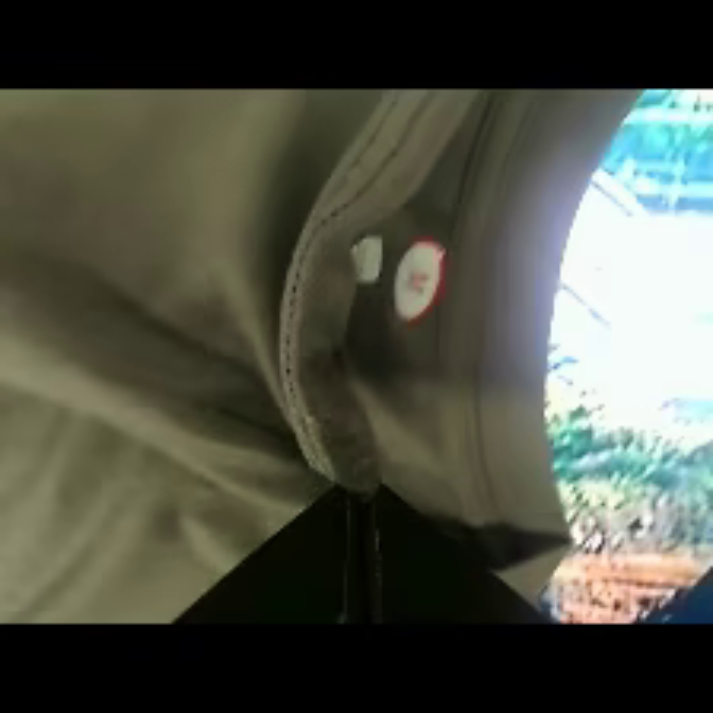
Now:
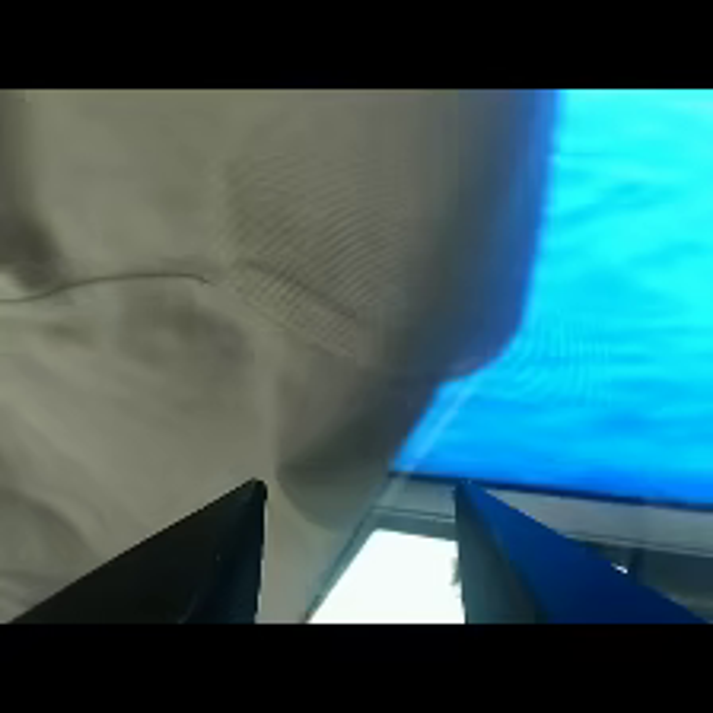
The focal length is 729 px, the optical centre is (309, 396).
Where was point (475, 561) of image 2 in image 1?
on the gripper
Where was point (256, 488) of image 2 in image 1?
on the gripper
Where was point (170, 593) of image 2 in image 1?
on the gripper
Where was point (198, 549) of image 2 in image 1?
on the gripper
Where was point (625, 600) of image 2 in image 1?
on the gripper
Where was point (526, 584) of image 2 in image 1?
on the gripper
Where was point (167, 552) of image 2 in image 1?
on the gripper
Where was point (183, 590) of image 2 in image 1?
on the gripper
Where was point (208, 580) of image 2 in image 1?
on the gripper
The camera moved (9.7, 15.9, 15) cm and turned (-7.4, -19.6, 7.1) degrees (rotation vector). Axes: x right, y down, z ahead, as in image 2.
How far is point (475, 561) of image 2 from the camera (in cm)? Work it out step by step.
In image 1: it moves with the camera, so can't triangulate
Estimated depth ~ 14.7 cm
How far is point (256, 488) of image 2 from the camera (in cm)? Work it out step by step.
In image 1: it moves with the camera, so can't triangulate
Estimated depth ~ 15.7 cm
